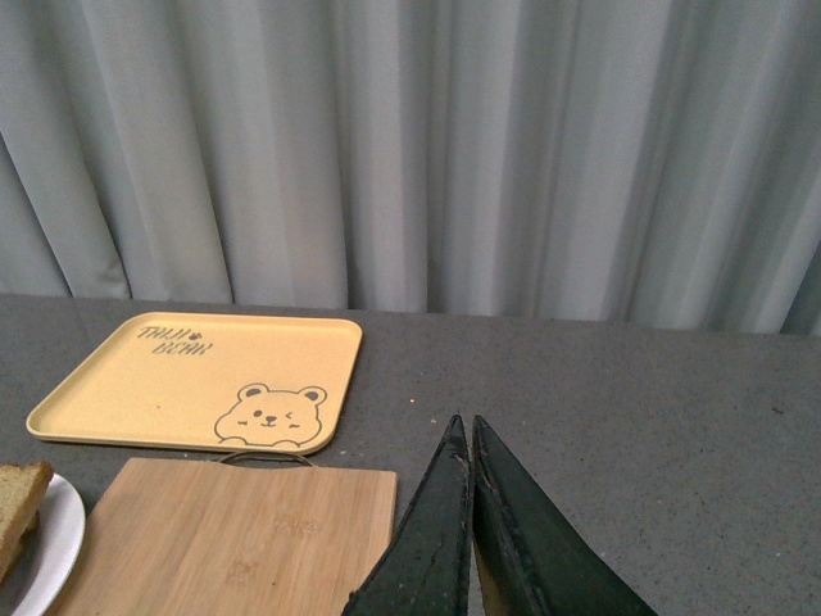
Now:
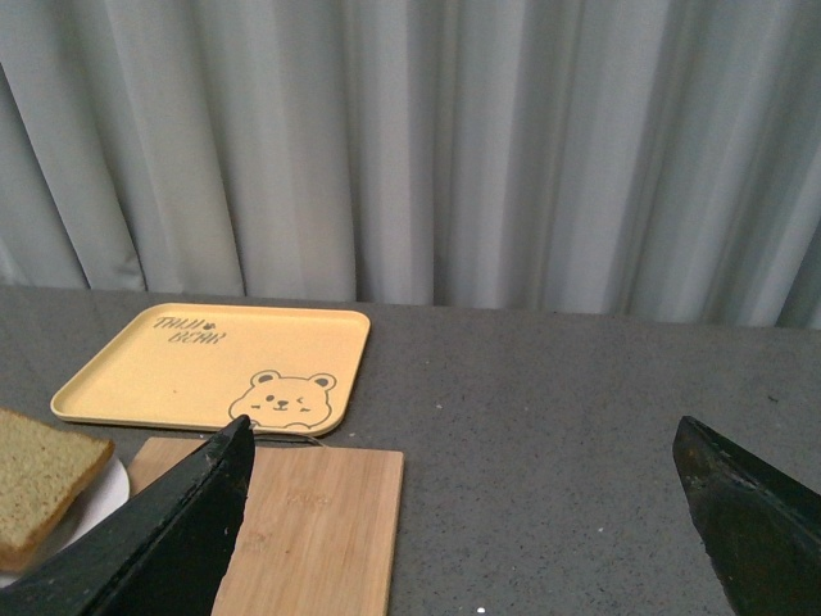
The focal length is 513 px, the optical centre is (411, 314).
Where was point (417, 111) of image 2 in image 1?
[409, 112]
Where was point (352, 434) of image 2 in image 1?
[343, 452]
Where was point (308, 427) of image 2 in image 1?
[297, 445]
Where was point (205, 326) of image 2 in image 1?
[191, 336]
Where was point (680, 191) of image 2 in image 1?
[681, 195]
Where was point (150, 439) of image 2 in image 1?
[131, 459]
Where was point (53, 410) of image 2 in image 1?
[29, 428]
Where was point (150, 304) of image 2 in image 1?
[135, 313]
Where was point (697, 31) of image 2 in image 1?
[699, 30]
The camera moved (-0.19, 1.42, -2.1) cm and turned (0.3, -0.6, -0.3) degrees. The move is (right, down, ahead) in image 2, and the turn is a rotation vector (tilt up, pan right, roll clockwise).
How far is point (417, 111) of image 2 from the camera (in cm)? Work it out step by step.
Same point in image 1: (409, 112)
Lens distortion: small
Without the rotation = (409, 112) rotated by (-0.3, 0.6, 0.3) degrees = (415, 115)
Disparity in y = 115 − 111 = 4 px, too small to triangulate
Estimated depth ≈ 60.0 cm
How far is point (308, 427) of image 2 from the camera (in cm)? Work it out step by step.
Same point in image 1: (297, 445)
Lens distortion: small
Without the rotation = (297, 445) rotated by (-0.3, 0.6, 0.3) degrees = (302, 447)
Disparity in y = 447 − 427 = 20 px
Pixels from centre = 447 − 314 = 133 px
Depth = (focal length × move down − pixels from centre × move ahead) ÷ disparity = (513 × 1.42 − 133 × (-2.1)) ÷ 20 = (728.46 − (-279.3)) ÷ 20 = 1007.76 ÷ 20 = 50.4 cm
